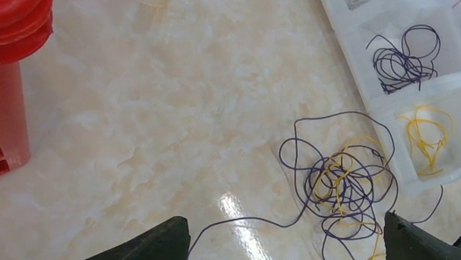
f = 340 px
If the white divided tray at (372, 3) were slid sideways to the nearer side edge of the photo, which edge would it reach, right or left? Right.
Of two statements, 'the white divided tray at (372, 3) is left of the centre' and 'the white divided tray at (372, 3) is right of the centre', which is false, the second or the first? The first.
